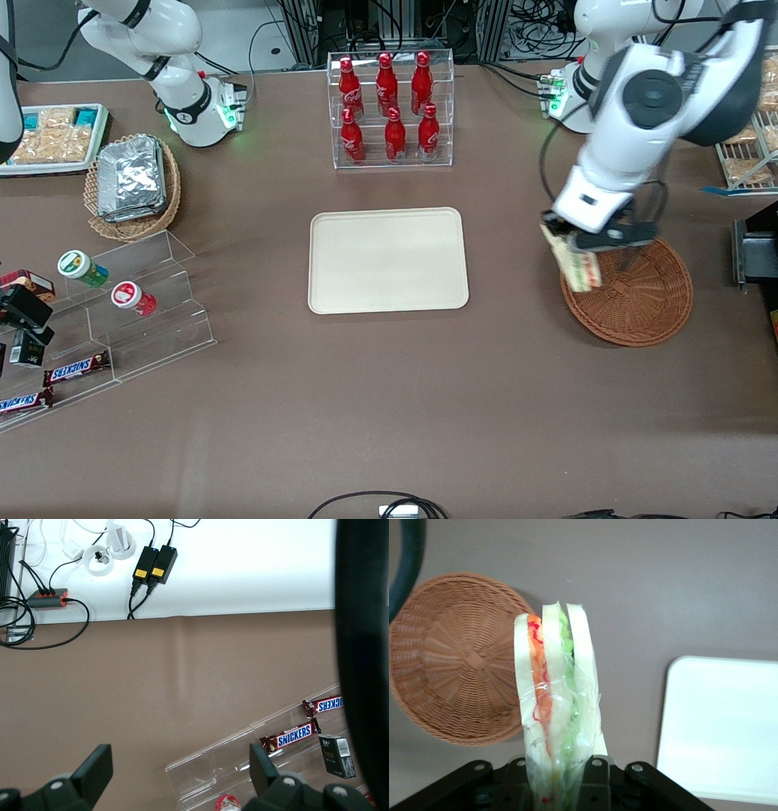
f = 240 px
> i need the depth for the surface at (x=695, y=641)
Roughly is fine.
419 mm
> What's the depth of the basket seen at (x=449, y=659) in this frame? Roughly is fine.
434 mm
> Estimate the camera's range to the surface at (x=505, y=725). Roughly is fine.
414 mm
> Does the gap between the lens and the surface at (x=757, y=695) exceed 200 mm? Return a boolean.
True
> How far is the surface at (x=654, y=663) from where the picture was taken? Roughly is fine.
429 mm
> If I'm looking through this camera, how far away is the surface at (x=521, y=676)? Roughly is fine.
121 mm
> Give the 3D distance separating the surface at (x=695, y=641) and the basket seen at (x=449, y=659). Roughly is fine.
447 mm
